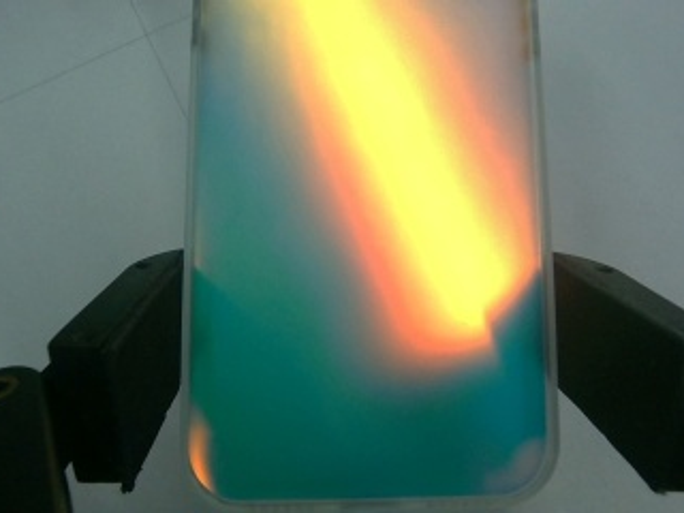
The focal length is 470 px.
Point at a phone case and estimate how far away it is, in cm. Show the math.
Position in the image: (370, 381)
Edge pixels: (187, 254), (548, 254)
Size in the image = 548 - 187 = 361 px
Real size ≈ 6.4 cm
Distance from the camera = focal length * real size / size in the image = 470 * 6.4 / 361 = 8.3 cm
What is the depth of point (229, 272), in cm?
8.2
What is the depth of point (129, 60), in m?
0.20
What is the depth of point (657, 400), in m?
0.07
